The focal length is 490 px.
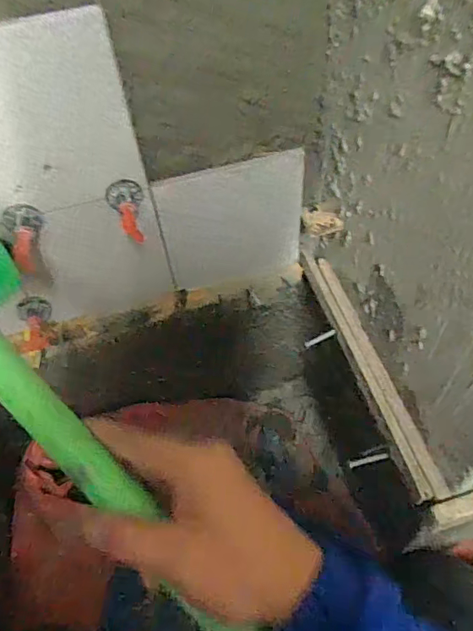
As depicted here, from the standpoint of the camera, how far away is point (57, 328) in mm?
564

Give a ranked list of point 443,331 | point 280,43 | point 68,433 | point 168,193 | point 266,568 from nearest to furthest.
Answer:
point 266,568 → point 68,433 → point 443,331 → point 280,43 → point 168,193

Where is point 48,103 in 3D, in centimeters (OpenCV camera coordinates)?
(-14.1, -15.8, 36.5)

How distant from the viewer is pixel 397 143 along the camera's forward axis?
35.7 cm

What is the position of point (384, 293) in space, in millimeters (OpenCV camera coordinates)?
(138, -20, 453)

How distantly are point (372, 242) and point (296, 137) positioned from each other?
125 mm

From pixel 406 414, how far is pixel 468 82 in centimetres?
29.3

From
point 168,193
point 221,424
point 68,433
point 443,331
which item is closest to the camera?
point 68,433

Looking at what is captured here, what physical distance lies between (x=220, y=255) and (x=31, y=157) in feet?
0.72

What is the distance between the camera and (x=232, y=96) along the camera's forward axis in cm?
43.0

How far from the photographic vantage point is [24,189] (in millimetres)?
415

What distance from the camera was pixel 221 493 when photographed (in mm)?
265

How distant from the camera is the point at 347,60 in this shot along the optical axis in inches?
15.55

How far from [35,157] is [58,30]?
10.1 centimetres

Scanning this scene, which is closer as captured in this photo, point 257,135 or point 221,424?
point 257,135

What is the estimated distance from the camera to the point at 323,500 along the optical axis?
777 mm

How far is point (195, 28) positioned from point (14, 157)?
0.18 meters

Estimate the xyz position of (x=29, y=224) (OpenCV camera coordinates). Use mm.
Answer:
(-184, -80, 432)

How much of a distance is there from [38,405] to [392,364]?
0.32m

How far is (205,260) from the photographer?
1.785ft

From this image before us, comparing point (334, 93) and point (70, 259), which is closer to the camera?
point (334, 93)

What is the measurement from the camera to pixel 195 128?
438mm
